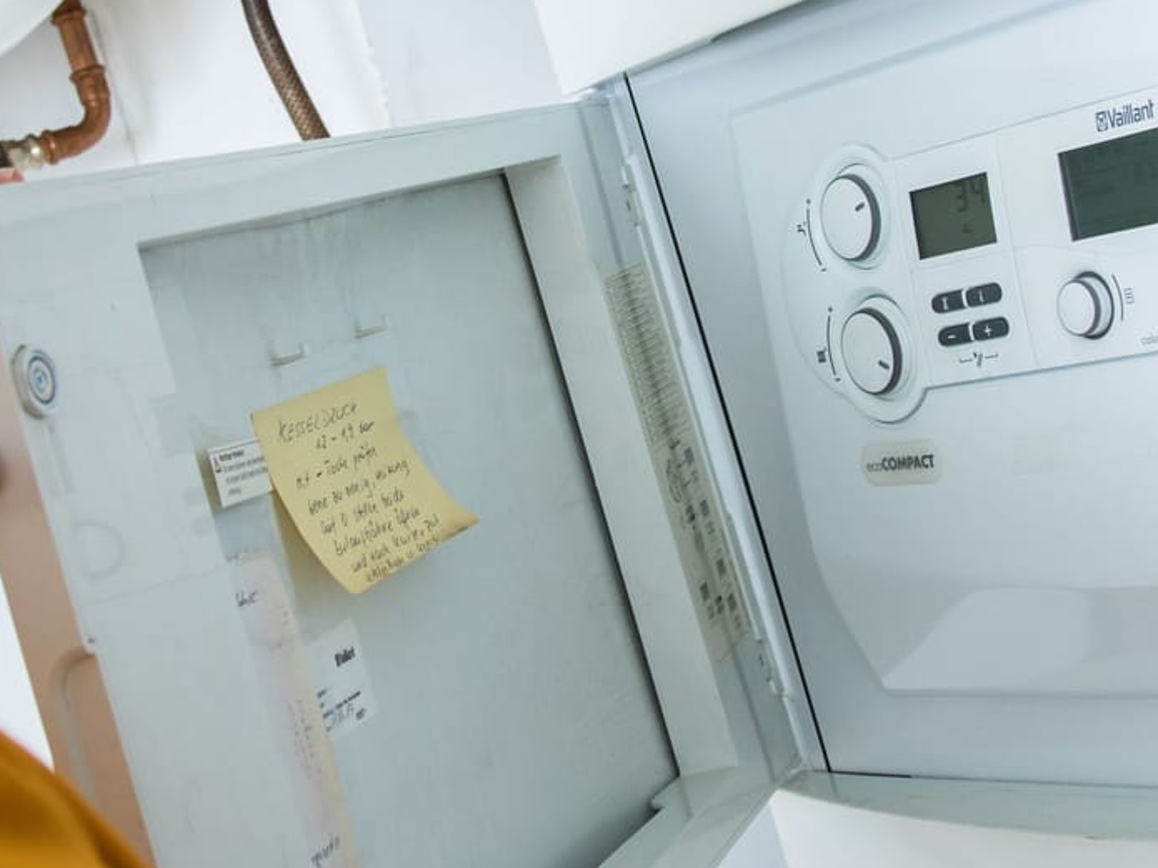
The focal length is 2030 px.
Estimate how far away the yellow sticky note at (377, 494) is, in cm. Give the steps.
Endpoints: (292, 396), (400, 570)
True span ≈ 9.0 cm
Span in pixels = √((400 - 292)² + (570 - 396)²) = 205 px
Distance from the camera = focal length × true span / span in pixels = 2030 × 9.0 / 205 = 89.1 cm
